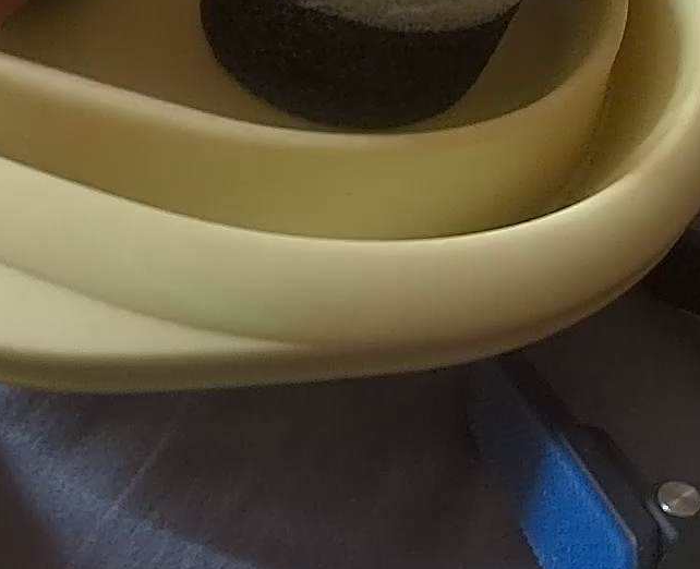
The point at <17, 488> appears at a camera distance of 0.093 m.
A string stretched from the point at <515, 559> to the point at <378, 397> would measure 0.039 m.
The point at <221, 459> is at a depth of 0.105 m.
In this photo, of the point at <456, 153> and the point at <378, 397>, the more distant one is the point at <378, 397>.
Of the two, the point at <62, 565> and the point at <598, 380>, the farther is the point at <598, 380>.
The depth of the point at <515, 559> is 0.109 m.
